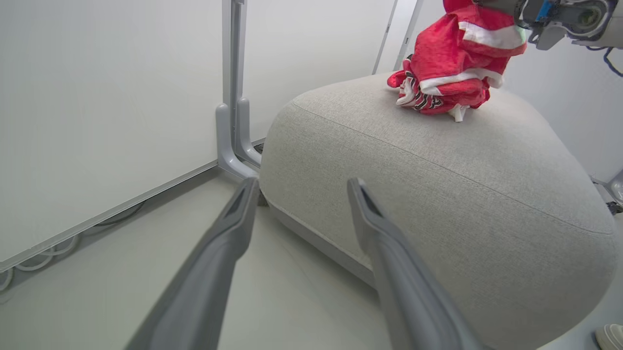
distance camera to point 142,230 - 54 centimetres.
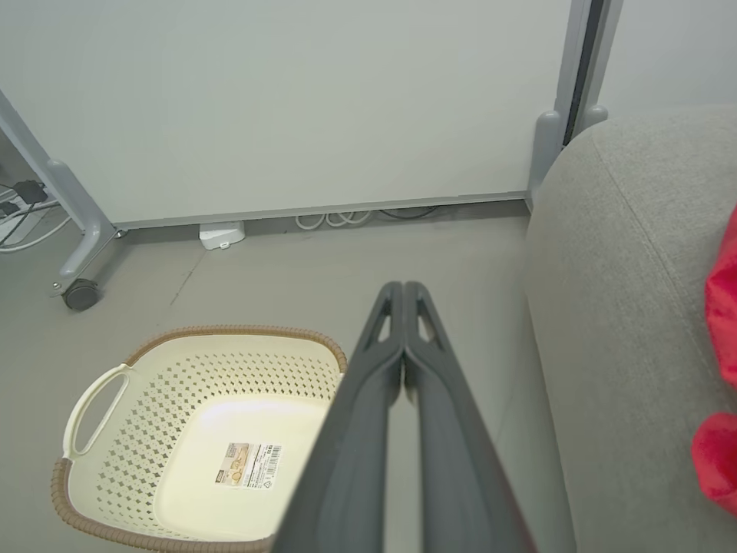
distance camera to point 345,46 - 57 centimetres.
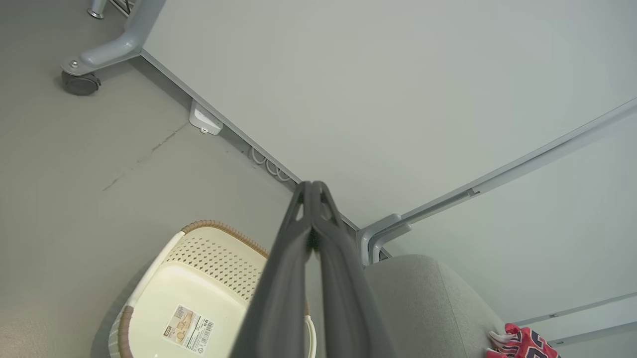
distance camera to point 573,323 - 110 centimetres.
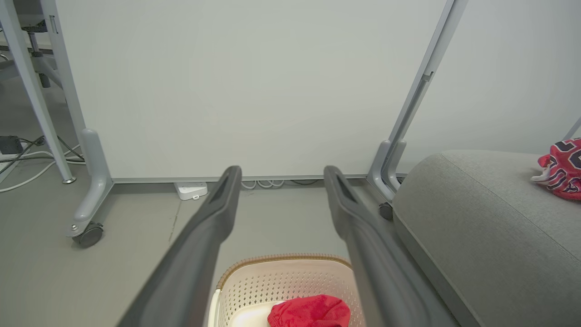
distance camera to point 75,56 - 48 centimetres.
